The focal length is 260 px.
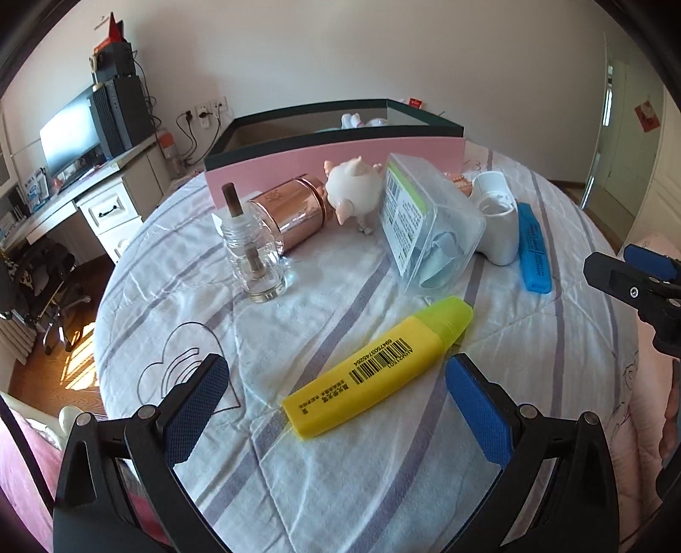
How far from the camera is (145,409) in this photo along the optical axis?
0.06 metres

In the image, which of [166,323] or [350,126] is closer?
[166,323]

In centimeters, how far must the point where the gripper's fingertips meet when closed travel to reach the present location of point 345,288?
4.0

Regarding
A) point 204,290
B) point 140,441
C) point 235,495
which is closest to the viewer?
point 140,441

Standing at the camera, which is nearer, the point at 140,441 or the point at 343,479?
the point at 140,441

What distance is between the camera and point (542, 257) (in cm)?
14.8

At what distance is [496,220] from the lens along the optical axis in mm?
139

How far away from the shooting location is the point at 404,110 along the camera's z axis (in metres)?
0.35

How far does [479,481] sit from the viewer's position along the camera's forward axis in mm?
72

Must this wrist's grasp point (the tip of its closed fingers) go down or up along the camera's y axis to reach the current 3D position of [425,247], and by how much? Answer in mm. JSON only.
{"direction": "up", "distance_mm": 52}

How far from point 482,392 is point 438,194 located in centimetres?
9.9

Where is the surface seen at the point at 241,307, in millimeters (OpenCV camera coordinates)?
(-57, 16, 152)

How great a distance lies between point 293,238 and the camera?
17.9 centimetres

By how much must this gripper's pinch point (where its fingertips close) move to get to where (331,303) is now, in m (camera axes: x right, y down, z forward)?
(-0.002, -0.022, 0.019)

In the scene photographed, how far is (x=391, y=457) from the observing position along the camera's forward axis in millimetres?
87

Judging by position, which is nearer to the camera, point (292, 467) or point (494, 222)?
point (292, 467)

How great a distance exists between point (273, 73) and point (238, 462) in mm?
1464

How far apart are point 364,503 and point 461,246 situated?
13.0cm

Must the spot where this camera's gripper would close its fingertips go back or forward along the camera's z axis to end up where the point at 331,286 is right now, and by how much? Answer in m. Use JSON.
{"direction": "forward", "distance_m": 0.028}

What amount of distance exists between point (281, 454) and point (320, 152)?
0.24 meters

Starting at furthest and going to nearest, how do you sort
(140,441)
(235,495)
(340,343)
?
(340,343) → (235,495) → (140,441)

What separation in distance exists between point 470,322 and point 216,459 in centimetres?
14.7

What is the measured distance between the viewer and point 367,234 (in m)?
0.20

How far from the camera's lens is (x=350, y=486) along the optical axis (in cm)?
8.0

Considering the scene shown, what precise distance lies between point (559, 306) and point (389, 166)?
0.15 meters

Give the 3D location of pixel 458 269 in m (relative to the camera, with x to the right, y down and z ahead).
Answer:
(0.071, -0.006, 0.139)

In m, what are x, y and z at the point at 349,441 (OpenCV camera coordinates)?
(0.006, 0.067, 0.094)
